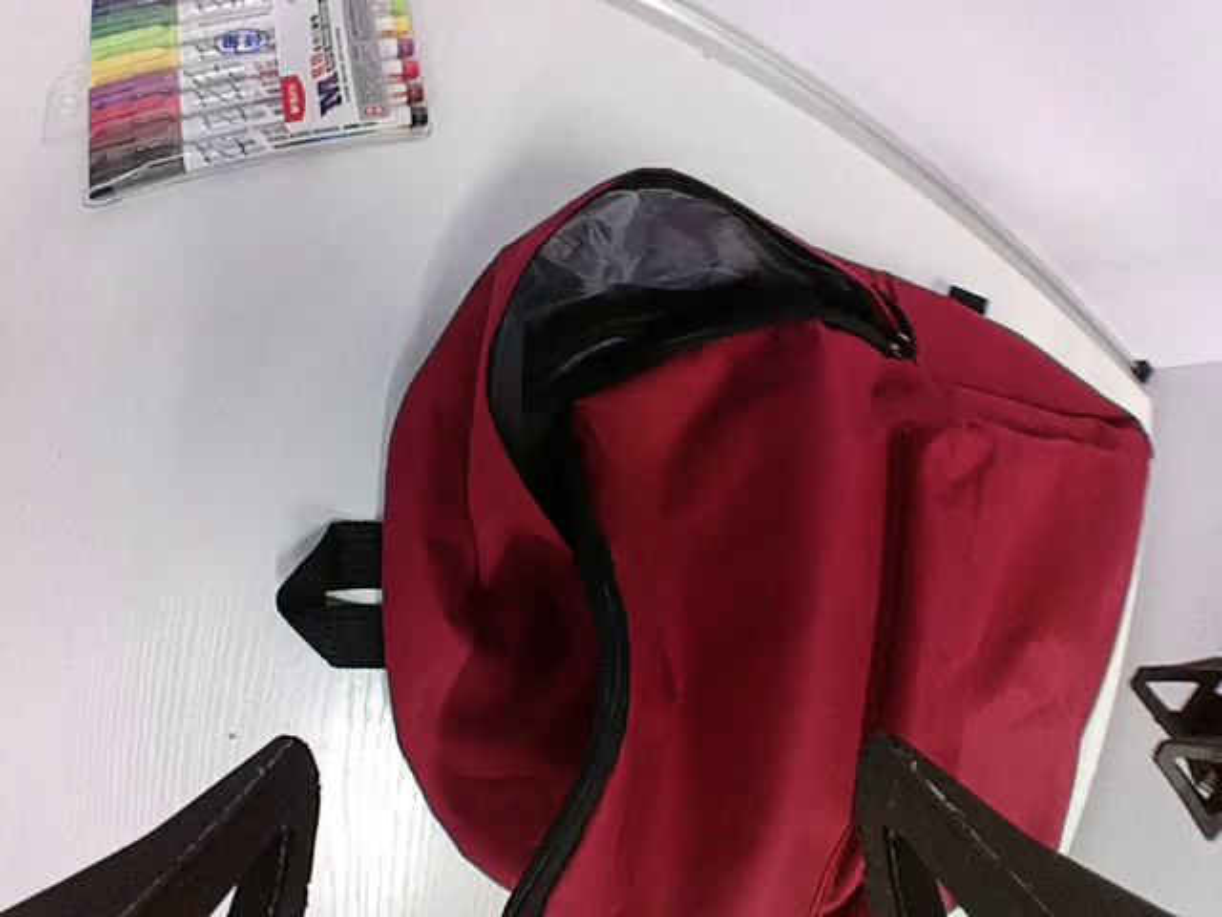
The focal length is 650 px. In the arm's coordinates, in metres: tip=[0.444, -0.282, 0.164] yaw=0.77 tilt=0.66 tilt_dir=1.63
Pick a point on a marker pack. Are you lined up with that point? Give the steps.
Marker pack: pixel (205, 86)
Where the gripper would land if it went straight down: (423, 616)
Gap right in the image ≈ -0.094 m
Gap up in the image ≈ 0.199 m
Image right, in the arm's axes = (cos(yaw), sin(yaw)) = (cos(0.77), sin(0.77)) = (0.718, 0.696)
Image up, in the arm's axes = (-sin(yaw), cos(yaw)) = (-0.696, 0.718)
Move = gap right × image right + gap up × image up = -0.094 × (0.718, 0.696) + 0.199 × (-0.696, 0.718) = (-0.206, 0.077) m
Goal = tip + move = (0.444, -0.282) + (-0.206, 0.077) = (0.238, -0.205) m
Length of the move = √((-0.206)² + 0.077²) = 0.220 m
Lined up (within 0.02 m)? 0.220 ≥ 0.02, so no
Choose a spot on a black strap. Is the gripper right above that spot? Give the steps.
Black strap: pixel (340, 629)
Where the gripper would land if it went straight down: (423, 616)
Gap right in the image ≈ -0.027 m
Gap up in the image ≈ -0.010 m
Image right, in the arm's axes = (cos(yaw), sin(yaw)) = (cos(0.77), sin(0.77)) = (0.718, 0.696)
Image up, in the arm's axes = (-sin(yaw), cos(yaw)) = (-0.696, 0.718)
Move = gap right × image right + gap up × image up = -0.027 × (0.718, 0.696) + (-0.010) × (-0.696, 0.718) = (-0.012, -0.026) m
Goal = tip + move = (0.444, -0.282) + (-0.012, -0.026) = (0.432, -0.308) m
Length of the move = √((-0.012)² + (-0.026)²) = 0.029 m
Lined up (within 0.02 m)? 0.029 ≥ 0.02, so no
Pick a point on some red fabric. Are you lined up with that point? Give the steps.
Red fabric: pixel (863, 543)
Where the gripper would land if it went straight down: (423, 616)
Gap right in the image ≈ 0.138 m
Gap up in the image ≈ 0.023 m
Image right, in the arm's axes = (cos(yaw), sin(yaw)) = (cos(0.77), sin(0.77)) = (0.718, 0.696)
Image up, in the arm's axes = (-sin(yaw), cos(yaw)) = (-0.696, 0.718)
Move = gap right × image right + gap up × image up = 0.138 × (0.718, 0.696) + 0.023 × (-0.696, 0.718) = (0.083, 0.113) m
Goal = tip + move = (0.444, -0.282) + (0.083, 0.113) = (0.527, -0.169) m
Length of the move = √(0.083² + 0.113²) = 0.140 m
Lined up (within 0.02 m)? 0.140 ≥ 0.02, so no
